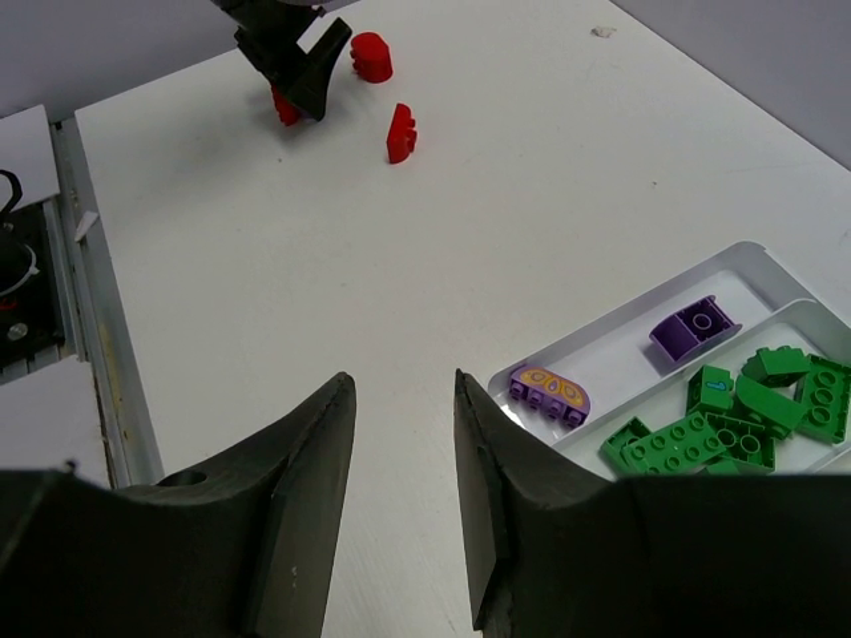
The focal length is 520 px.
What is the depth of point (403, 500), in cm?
39.6
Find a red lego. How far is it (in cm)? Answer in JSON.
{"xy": [403, 133], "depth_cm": 55.7}
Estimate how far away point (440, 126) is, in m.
0.600
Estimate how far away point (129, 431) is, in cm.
44.7
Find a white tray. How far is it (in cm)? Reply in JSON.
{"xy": [609, 358], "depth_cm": 43.6}
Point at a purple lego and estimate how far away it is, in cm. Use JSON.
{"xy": [693, 331], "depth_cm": 40.2}
